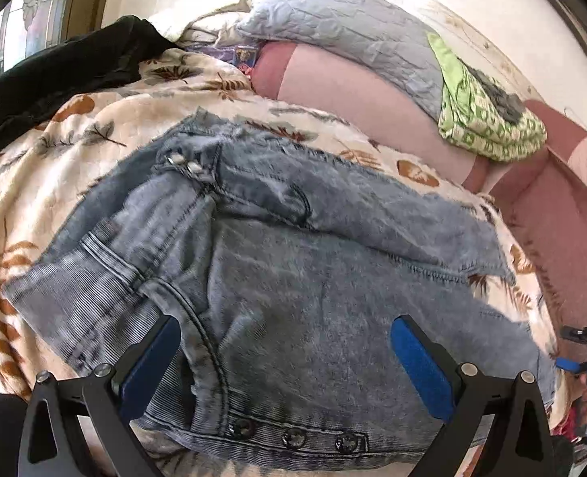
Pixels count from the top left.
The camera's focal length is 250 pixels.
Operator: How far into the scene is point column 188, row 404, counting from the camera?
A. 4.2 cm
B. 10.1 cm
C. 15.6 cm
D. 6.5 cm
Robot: B.
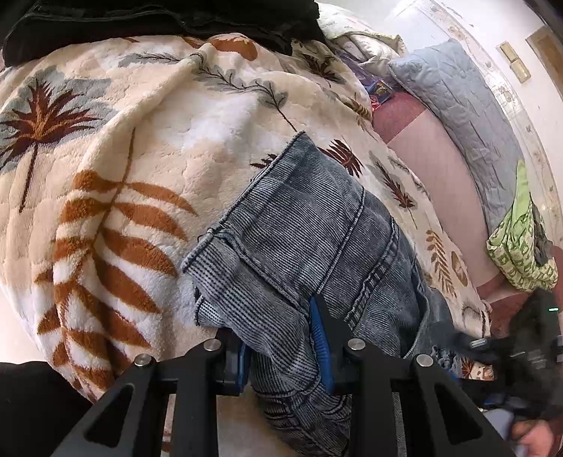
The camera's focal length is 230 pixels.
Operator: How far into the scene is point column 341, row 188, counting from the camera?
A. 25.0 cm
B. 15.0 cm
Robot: B.
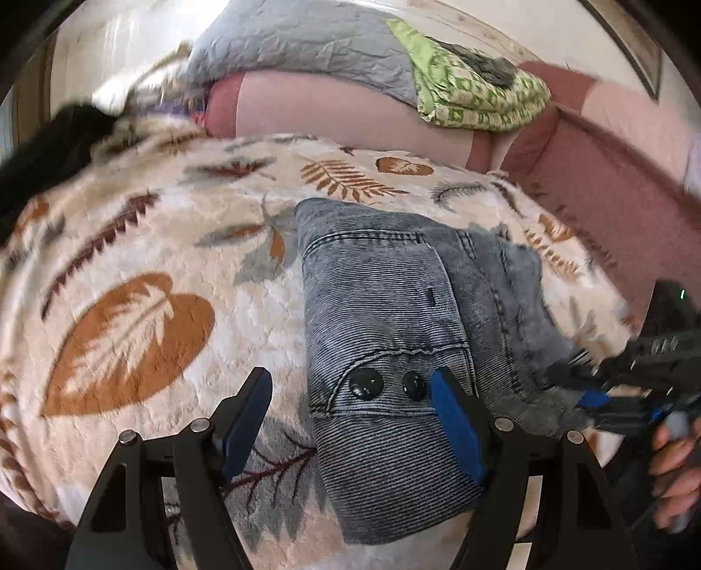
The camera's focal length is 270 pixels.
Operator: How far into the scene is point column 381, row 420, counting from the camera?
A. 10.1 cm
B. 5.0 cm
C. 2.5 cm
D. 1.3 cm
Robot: A.
